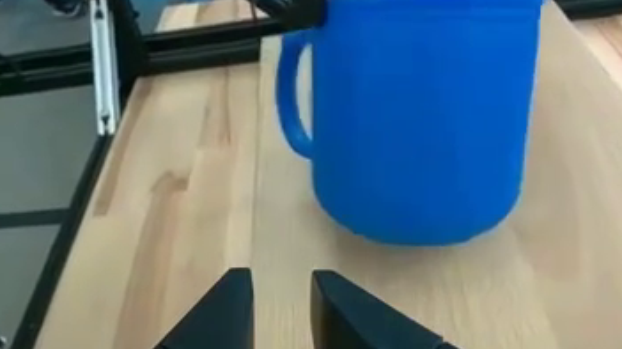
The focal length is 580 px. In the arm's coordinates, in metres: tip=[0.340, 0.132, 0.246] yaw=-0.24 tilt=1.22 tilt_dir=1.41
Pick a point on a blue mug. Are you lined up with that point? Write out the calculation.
Blue mug: pixel (426, 54)
Spot straight below the gripper: below the image
Error right in the image ≈ 0.049 m
Error up in the image ≈ 0.109 m
Image right, in the arm's axes = (cos(yaw), sin(yaw)) = (cos(-0.24), sin(-0.24)) = (0.971, -0.238)
Image up, in the arm's axes = (-sin(yaw), cos(yaw)) = (0.238, 0.971)
Move = error right * image right + error up * image up = 0.049 * (0.971, -0.238) + 0.109 * (0.238, 0.971) = (0.074, 0.094) m
Target = tip + move = (0.340, 0.132) + (0.074, 0.094) = (0.414, 0.226) m
Distance to move = sqrt(0.074^2 + 0.094^2) = 0.120 m
Lined up (within 0.02 m)? 0.120 >= 0.02, so no
